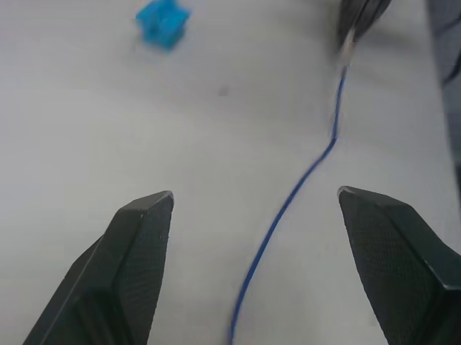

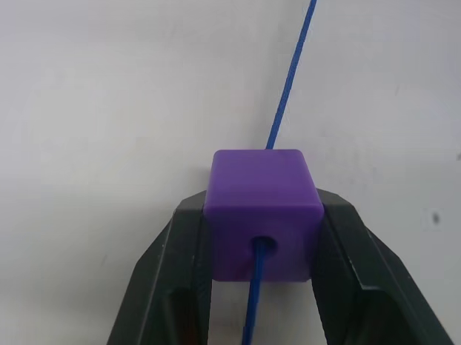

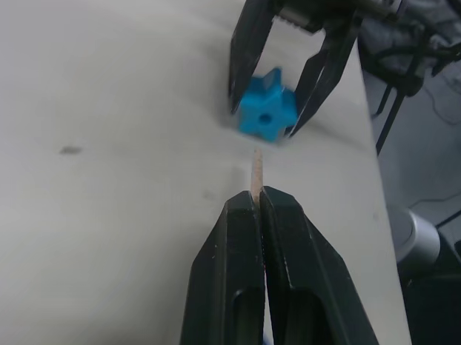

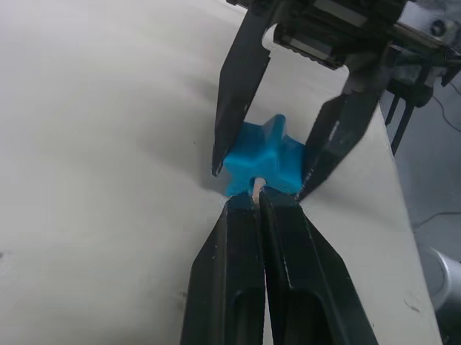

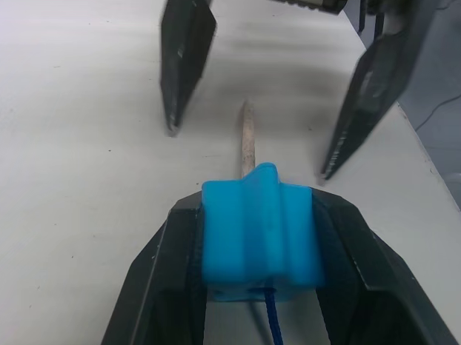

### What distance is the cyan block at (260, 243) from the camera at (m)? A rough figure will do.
0.07 m

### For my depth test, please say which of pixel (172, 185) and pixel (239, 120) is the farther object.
pixel (239, 120)

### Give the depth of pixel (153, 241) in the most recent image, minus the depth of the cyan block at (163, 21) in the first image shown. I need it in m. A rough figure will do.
-0.14 m

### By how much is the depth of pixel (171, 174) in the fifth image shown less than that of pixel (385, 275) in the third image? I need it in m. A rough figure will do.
0.03 m

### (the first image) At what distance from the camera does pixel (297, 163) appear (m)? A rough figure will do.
0.19 m

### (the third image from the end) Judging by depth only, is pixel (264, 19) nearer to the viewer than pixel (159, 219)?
no

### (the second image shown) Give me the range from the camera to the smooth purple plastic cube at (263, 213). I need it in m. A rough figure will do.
0.07 m

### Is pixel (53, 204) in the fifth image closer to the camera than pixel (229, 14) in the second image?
yes

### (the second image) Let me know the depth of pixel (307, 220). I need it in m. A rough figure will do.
0.07 m

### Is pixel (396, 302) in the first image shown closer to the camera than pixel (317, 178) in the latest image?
yes

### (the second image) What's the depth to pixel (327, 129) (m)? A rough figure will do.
0.12 m

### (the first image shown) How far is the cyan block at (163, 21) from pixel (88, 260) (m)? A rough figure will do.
0.20 m

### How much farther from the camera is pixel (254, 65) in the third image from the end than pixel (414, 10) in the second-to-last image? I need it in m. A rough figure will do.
0.05 m

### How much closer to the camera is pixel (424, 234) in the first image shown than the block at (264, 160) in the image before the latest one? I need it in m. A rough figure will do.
0.05 m

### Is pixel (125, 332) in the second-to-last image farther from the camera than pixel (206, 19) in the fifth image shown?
no

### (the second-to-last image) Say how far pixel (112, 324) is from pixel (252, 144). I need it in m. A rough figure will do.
0.08 m

